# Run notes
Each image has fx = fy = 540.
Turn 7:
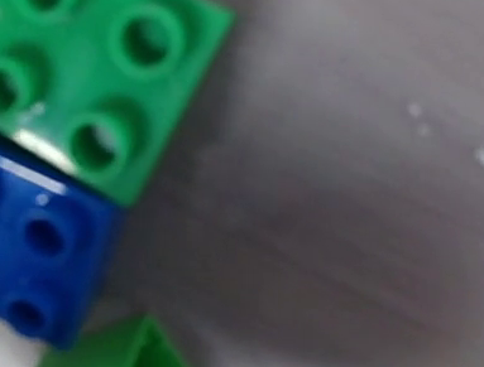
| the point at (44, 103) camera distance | 71 mm |
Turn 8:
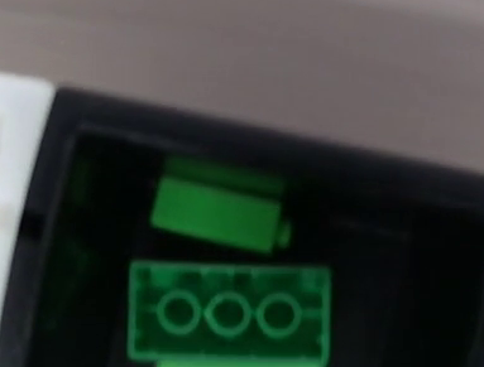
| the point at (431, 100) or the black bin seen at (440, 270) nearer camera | The black bin seen at (440, 270) |
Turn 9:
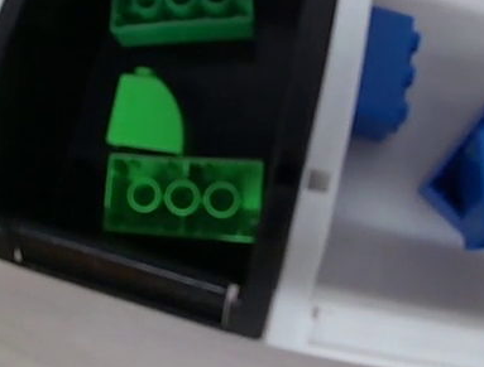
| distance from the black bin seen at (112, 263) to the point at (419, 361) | 121 mm |
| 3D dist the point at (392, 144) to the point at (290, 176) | 92 mm |
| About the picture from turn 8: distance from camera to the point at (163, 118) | 120 mm |
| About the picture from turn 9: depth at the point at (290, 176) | 155 mm |
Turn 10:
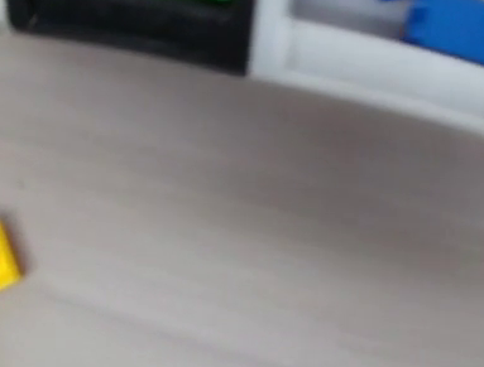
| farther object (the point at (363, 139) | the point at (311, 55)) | The point at (363, 139) |
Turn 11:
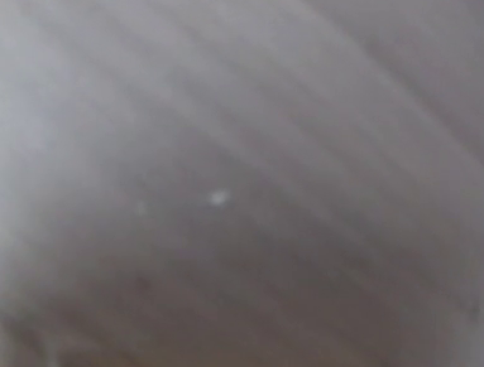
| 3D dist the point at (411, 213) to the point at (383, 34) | 30 mm |
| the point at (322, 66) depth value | 79 mm |
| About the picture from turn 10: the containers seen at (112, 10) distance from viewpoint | 215 mm |
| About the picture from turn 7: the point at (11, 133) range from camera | 72 mm |
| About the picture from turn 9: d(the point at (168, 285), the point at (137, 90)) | 78 mm |
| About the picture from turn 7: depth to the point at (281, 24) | 84 mm |
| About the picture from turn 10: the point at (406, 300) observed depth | 226 mm |
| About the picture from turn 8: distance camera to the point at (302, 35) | 205 mm |
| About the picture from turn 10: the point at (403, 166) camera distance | 236 mm |
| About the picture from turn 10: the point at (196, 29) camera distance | 212 mm |
